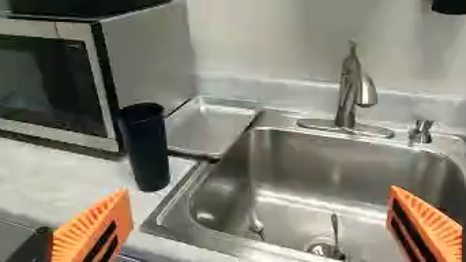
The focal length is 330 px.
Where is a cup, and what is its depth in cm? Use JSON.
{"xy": [142, 122], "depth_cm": 60.1}
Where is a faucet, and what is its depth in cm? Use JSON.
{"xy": [360, 92], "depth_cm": 66.4}
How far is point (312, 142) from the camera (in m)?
0.875
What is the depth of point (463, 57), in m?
0.827
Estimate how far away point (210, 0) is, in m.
0.964
